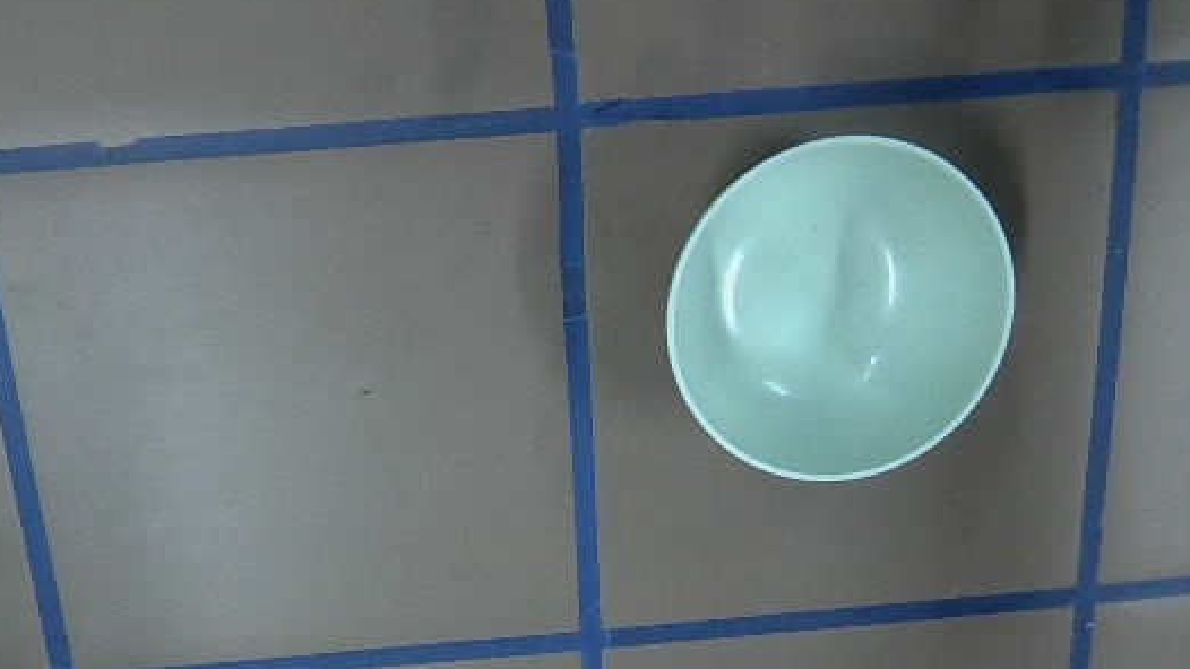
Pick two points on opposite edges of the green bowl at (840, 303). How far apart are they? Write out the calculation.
True size ≈ 13.4 cm
Edges: (841, 136), (841, 480)
Apparent size = 480 − 136 = 344 px
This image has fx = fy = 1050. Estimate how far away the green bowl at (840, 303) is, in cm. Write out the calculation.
Depth = focal length × true size ÷ apparent size = 1050 × 13.4 ÷ 344 = 40.9 cm
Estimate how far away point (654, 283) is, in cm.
45.3
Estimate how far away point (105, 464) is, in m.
0.462
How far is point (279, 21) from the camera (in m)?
0.417
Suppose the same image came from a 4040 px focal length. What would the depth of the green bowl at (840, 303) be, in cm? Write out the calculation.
Depth = focal length × true size ÷ apparent size = 4040 × 13.4 ÷ 344 = 157.4 cm
